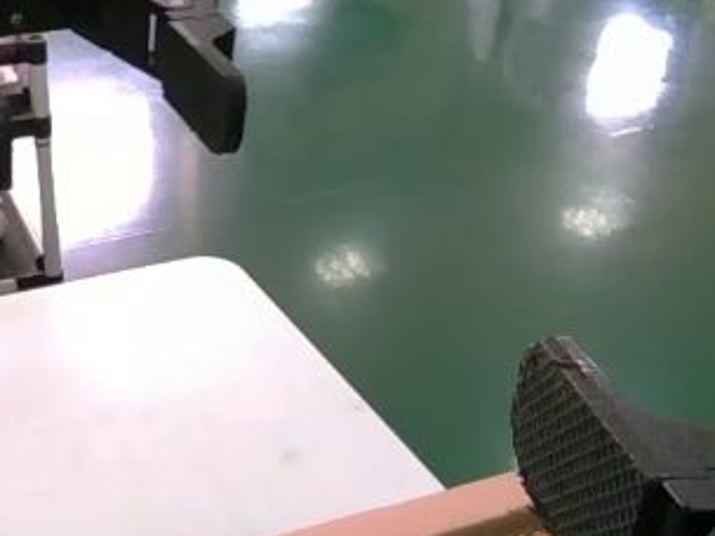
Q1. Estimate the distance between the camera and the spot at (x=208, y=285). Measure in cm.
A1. 119.1 cm

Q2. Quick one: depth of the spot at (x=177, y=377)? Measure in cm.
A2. 102.8 cm

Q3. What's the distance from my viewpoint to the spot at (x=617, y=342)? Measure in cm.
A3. 238.1 cm

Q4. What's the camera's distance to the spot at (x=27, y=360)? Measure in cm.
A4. 102.7 cm

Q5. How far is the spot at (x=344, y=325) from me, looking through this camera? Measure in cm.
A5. 235.2 cm

